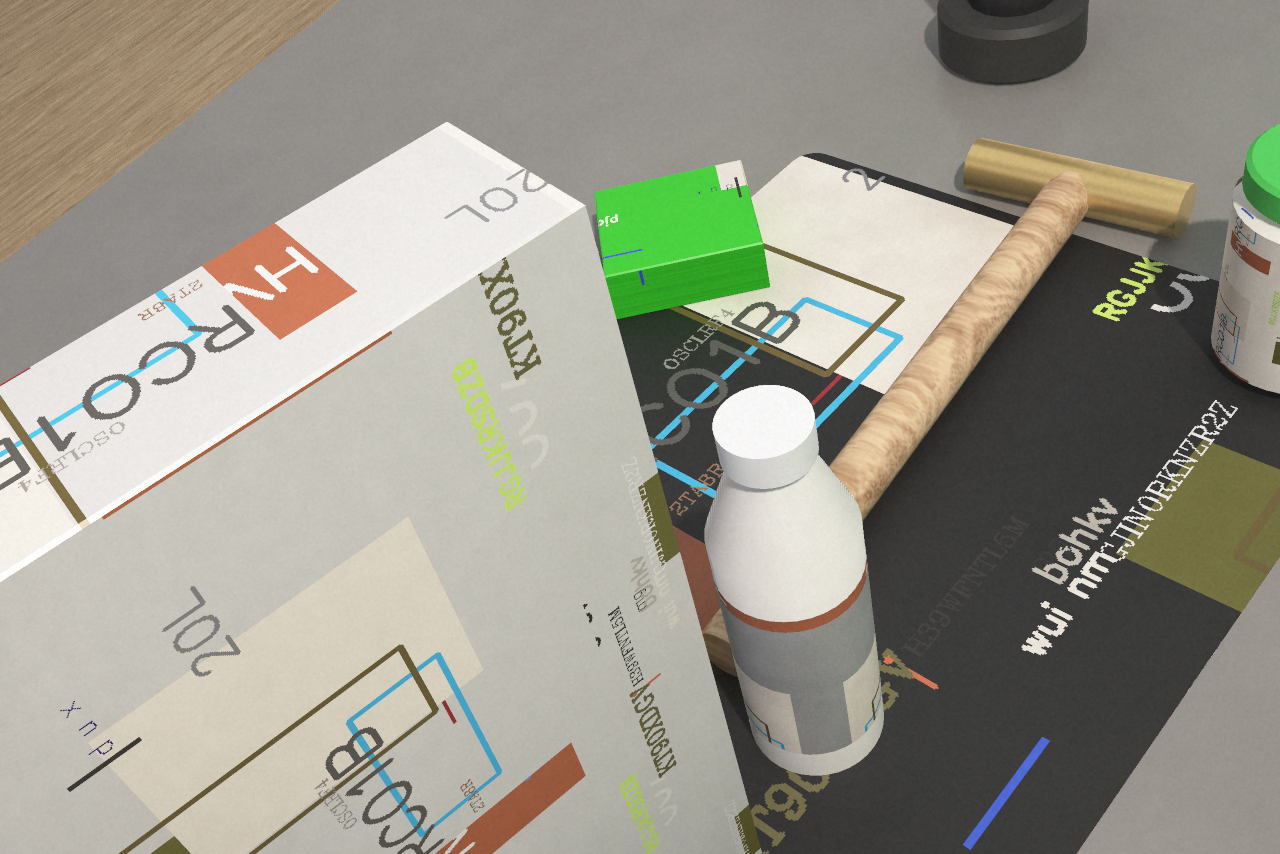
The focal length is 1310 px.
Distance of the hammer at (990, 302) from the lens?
60 centimetres
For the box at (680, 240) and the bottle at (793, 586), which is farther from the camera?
The box
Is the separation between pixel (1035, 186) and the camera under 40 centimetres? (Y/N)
N
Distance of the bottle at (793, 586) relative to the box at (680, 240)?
30 centimetres
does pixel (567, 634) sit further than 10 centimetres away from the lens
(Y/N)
Y
